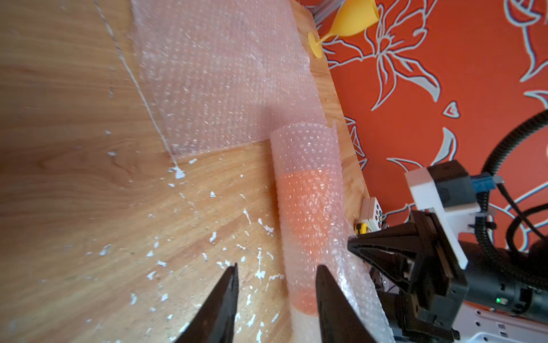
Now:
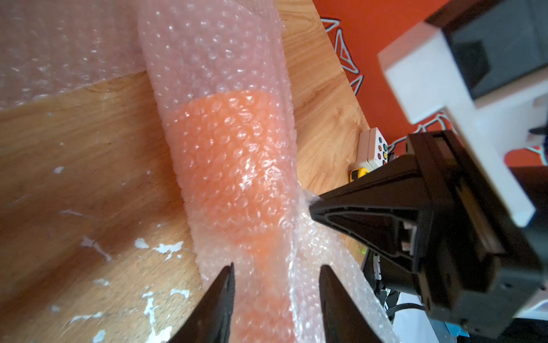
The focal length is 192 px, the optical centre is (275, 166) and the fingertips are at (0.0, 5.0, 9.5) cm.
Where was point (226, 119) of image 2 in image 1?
[309, 179]
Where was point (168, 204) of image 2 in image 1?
[271, 206]
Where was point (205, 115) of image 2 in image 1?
[300, 176]
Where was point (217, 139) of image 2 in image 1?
[304, 188]
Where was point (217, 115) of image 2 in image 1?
[305, 177]
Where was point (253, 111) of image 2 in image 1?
[321, 177]
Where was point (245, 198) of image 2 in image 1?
[313, 217]
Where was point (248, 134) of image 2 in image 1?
[317, 188]
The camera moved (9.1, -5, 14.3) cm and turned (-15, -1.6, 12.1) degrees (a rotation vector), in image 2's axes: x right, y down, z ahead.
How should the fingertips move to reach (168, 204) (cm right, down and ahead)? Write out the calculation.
In image 1: (271, 206)
Lens distortion: small
Corrected for the turn = (271, 206) rotated by (15, 1.6, -12.1) degrees = (279, 155)
Shift in x = 279 - 168 = 111 px
Pixels from centre = 279 - 275 = 4 px
Depth = (focal length · move right - pixels from centre · move ahead) / shift = (192 · 9.1 - 4 · 14.3) / 111 = (1747.2 - 57.2) / 111 = 1690 / 111 = 15.2 cm
Right of the camera ≈ -8.5 cm
Down from the camera ≈ 2.8 cm
Offset = (right, down, depth) - fingertips = (-8.5, 2.8, 15.2) - (0.0, 5.0, 9.5) = (-8.5, -2.2, 5.7) cm
Would closing now pinch that exact spot? no
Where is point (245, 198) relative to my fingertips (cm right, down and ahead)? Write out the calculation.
In image 1: (313, 217)
Lens distortion: small
Corrected for the turn = (313, 217) rotated by (15, 1.6, -12.1) degrees = (322, 157)
Shift in x = 322 - 245 = 77 px
Pixels from centre = 322 - 275 = 47 px
Depth = (focal length · move right - pixels from centre · move ahead) / shift = (192 · 9.1 - 47 · 14.3) / 77 = (1747.2 - 672.1) / 77 = 1075.1 / 77 = 14.0 cm
Right of the camera = (x - centre x) · depth / focal length = (245 - 275) · 14.0 / 192 = -2.2 cm
Down from the camera = (y - centre y) · depth / focal length = (198 - 166) · 14.0 / 192 = 2.3 cm
Offset = (right, down, depth) - fingertips = (-2.2, 2.3, 14.0) - (0.0, 5.0, 9.5) = (-2.2, -2.7, 4.5) cm
Would closing now pinch that exact spot? no
